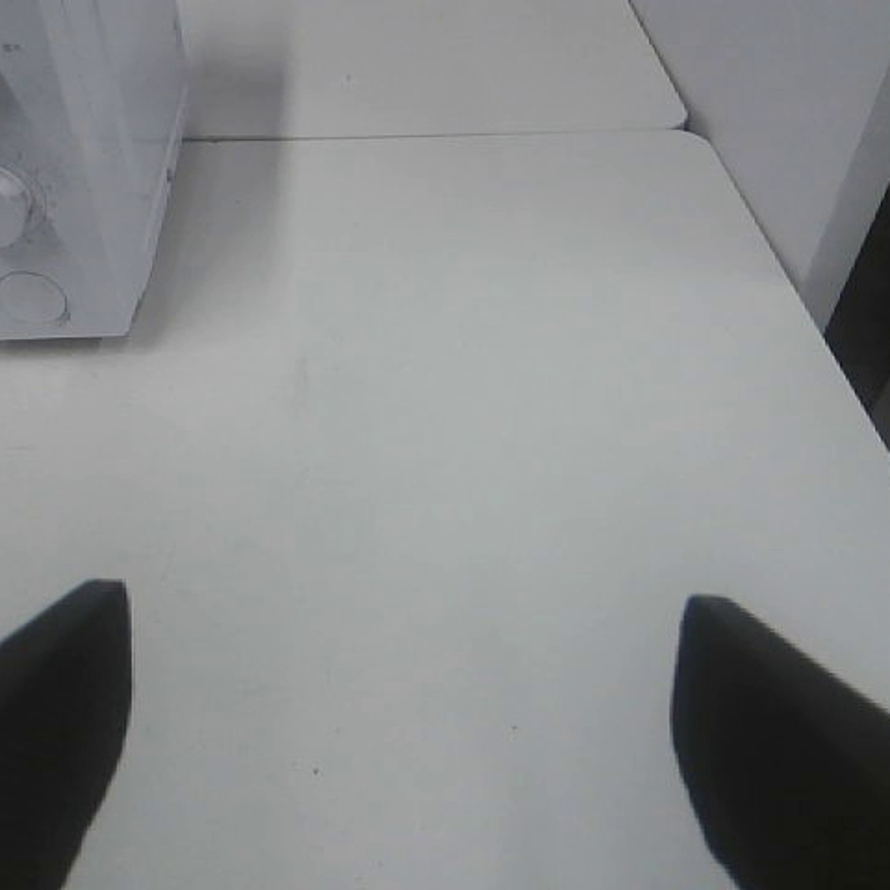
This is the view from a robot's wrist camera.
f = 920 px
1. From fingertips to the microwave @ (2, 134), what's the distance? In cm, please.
39.8 cm.
